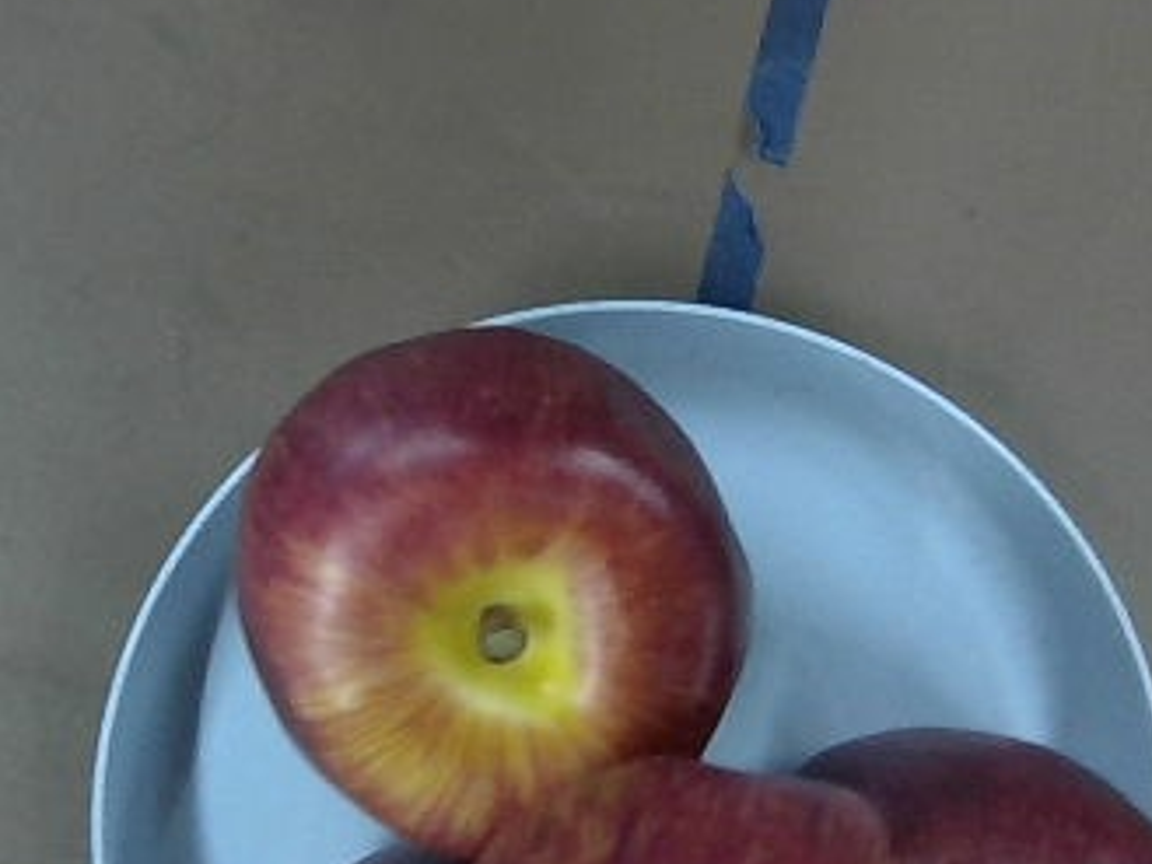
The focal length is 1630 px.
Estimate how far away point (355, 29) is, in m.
0.289
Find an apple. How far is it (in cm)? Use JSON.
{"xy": [488, 554], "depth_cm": 22.1}
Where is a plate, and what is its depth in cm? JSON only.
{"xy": [933, 596], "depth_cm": 28.9}
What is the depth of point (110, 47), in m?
0.290
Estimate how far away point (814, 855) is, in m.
0.178
